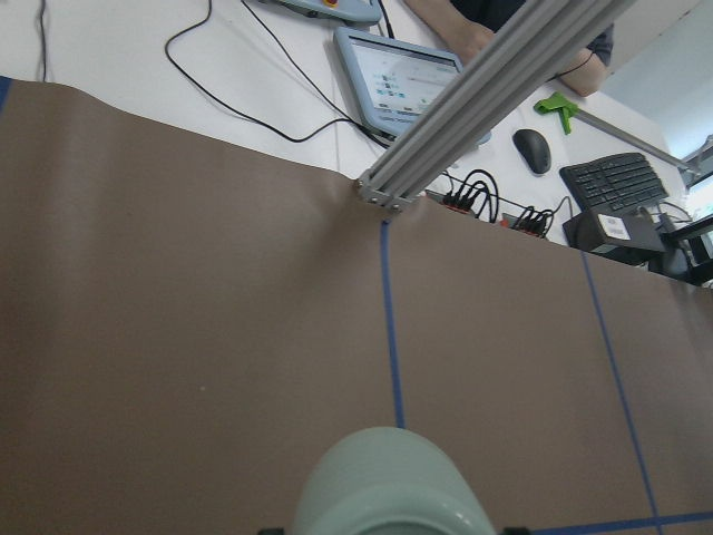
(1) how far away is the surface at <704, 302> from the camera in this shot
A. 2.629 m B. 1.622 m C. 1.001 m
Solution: C.
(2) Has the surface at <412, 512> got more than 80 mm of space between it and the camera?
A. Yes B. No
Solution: A.
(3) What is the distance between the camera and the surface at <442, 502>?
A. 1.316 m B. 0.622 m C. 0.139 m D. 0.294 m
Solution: C.
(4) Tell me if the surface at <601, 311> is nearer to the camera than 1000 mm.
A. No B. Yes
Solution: B.
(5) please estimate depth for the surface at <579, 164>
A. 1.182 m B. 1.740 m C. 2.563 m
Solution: A.
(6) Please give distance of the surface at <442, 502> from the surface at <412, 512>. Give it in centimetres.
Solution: 0.9 cm
